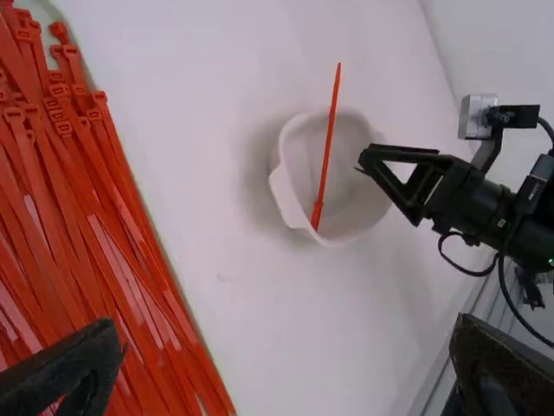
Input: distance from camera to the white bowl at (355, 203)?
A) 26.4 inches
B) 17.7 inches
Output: B) 17.7 inches
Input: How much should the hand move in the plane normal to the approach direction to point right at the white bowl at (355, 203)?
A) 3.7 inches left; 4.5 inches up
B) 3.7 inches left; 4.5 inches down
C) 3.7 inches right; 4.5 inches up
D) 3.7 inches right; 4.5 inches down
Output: D) 3.7 inches right; 4.5 inches down
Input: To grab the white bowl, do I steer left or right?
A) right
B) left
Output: A) right
